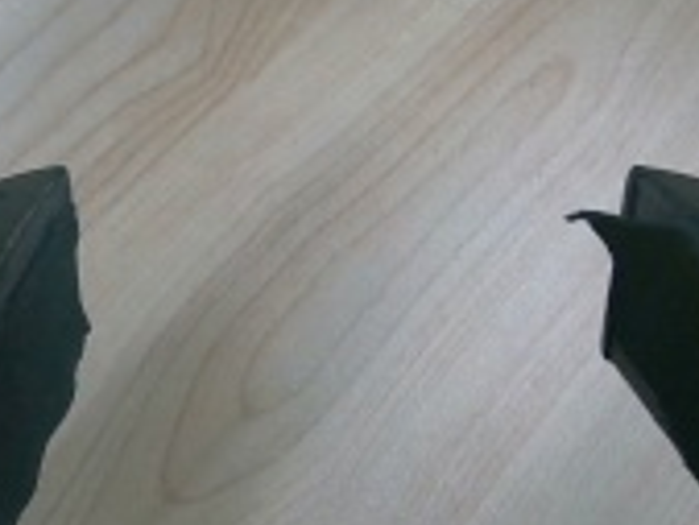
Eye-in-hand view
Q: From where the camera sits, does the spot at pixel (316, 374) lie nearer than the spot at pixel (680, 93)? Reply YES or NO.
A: YES.
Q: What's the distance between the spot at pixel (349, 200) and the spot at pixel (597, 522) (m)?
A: It comes to 0.082 m.
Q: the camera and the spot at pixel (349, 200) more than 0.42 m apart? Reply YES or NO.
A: NO.
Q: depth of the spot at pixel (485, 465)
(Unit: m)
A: Depth: 0.182 m.
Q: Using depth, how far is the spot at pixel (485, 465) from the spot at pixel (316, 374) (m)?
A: That's roughly 0.039 m.
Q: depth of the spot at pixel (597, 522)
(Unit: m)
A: Close to 0.186 m.
